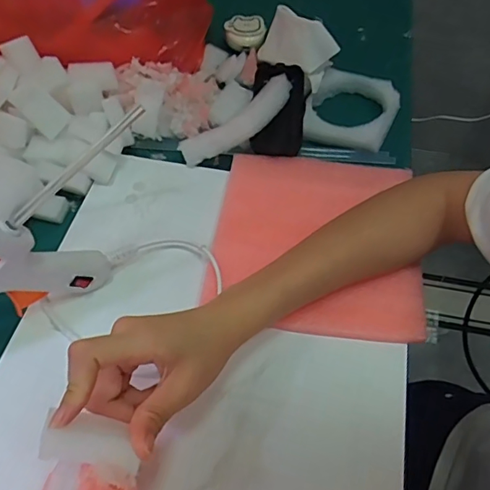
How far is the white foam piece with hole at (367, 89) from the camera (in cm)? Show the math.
Endpoints: (307, 100), (393, 120)
Real span: about 9.4 cm
Apparent span = sqrt((393 - 307)^2 + (120 - 100)^2) = 88 px
Focal length: about 490 px
Depth = focal length * real span / apparent span = 490 * 9.4 / 88 = 52.3 cm
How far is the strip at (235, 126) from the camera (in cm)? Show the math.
Endpoints: (185, 162), (291, 87)
Real span: about 12.7 cm
Apparent span = sqrt((291 - 185)^2 + (162 - 87)^2) = 130 px
Depth = focal length * real span / apparent span = 490 * 12.7 / 130 = 47.9 cm
